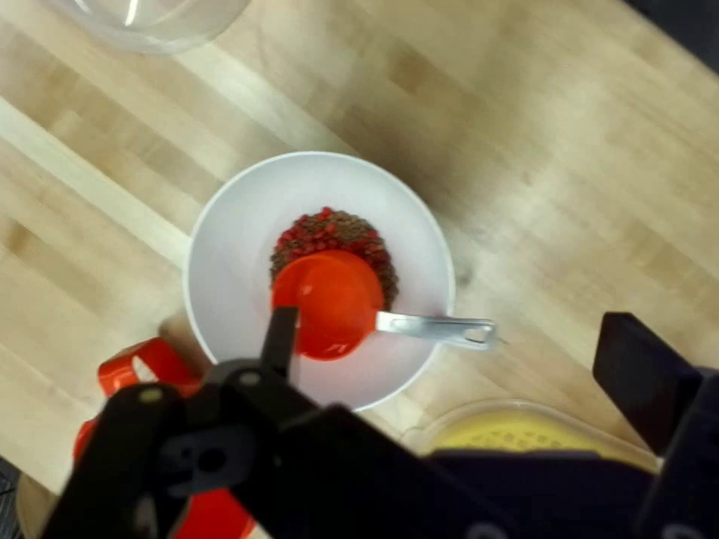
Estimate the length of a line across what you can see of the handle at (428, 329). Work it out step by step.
Real span ≈ 7.6 cm
Endpoints: (375, 326), (497, 335)
Apparent span = √((497 - 375)² + (335 - 326)²) = 122 px
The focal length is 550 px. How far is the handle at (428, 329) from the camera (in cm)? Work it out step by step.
Distance from the camera = focal length · real span / apparent span = 550 · 7.6 / 122 = 34.3 cm
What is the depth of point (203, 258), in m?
0.368
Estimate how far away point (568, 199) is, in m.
0.393
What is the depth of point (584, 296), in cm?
40.8
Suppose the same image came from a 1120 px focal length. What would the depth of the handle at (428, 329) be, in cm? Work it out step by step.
Distance from the camera = focal length · real span / apparent span = 1120 · 7.6 / 122 = 69.8 cm
